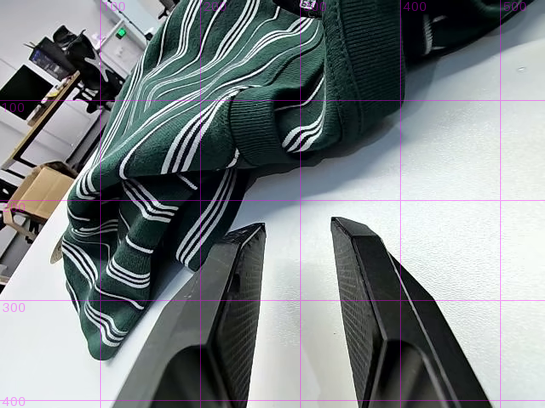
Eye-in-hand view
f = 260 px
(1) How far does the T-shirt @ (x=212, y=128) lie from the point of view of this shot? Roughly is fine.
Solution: 0.14m
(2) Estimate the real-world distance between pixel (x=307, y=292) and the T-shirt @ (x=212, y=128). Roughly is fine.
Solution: 0.10m
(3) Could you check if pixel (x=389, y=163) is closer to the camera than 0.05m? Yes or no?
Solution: no
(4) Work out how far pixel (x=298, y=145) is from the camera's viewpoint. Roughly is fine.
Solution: 0.14m
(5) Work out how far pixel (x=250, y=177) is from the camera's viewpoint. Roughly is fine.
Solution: 0.20m
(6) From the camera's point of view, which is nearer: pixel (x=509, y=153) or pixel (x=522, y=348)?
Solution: pixel (x=522, y=348)
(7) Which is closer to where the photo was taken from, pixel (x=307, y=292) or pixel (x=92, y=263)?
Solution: pixel (x=307, y=292)
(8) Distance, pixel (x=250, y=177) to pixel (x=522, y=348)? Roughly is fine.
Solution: 0.17m
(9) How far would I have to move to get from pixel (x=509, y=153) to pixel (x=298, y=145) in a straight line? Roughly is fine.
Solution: 0.09m
